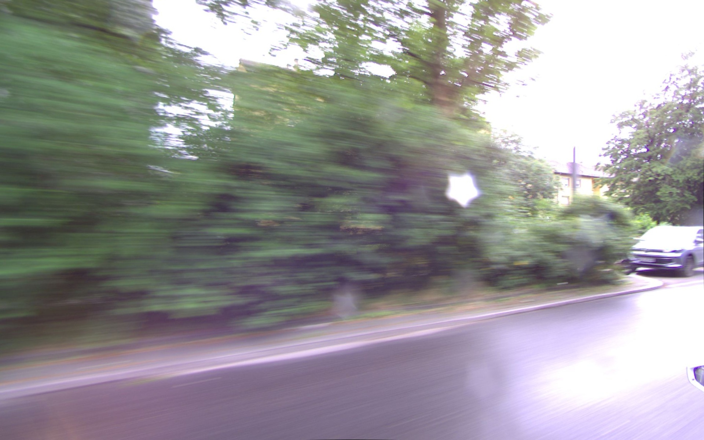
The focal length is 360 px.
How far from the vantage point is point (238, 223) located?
173 inches

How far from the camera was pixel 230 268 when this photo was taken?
4.10m

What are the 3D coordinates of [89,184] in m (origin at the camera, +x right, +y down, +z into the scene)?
(-2.35, -0.32, 3.20)

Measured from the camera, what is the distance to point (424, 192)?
18.0 feet

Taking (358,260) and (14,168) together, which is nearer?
(14,168)

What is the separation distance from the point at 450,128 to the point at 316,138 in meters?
2.12

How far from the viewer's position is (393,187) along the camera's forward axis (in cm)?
526

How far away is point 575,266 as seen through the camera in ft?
30.5

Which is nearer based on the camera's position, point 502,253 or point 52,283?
point 52,283

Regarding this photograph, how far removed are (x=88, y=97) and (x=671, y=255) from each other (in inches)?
626

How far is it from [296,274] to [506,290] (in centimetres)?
452

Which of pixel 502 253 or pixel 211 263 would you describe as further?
pixel 502 253

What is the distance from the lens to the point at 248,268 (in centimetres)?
402

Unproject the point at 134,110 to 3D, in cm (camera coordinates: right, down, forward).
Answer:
(-266, -130, 436)

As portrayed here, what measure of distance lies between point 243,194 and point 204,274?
0.95 m

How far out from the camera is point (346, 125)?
181 inches

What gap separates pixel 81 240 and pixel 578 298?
8.34 metres

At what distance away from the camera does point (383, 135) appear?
5.34 meters

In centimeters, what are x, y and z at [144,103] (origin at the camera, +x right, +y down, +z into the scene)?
(-226, -123, 388)

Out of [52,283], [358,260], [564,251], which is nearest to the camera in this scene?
[52,283]

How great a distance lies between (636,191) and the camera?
1228 inches

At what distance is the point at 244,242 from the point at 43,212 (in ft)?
5.86

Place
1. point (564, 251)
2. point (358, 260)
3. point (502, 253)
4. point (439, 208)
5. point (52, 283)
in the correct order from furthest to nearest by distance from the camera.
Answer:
point (564, 251)
point (502, 253)
point (439, 208)
point (358, 260)
point (52, 283)
